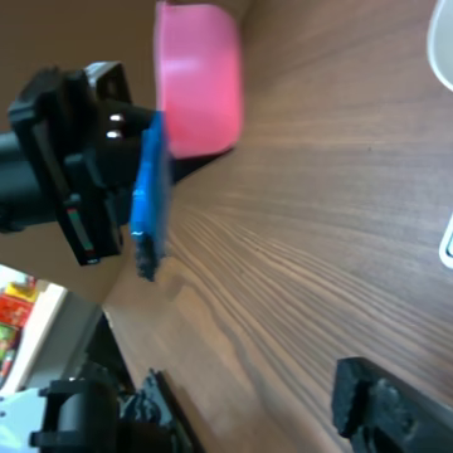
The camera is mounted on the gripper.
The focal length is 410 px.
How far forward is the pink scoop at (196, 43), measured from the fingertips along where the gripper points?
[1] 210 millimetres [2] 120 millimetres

2

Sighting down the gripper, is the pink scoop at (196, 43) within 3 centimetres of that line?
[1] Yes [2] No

2

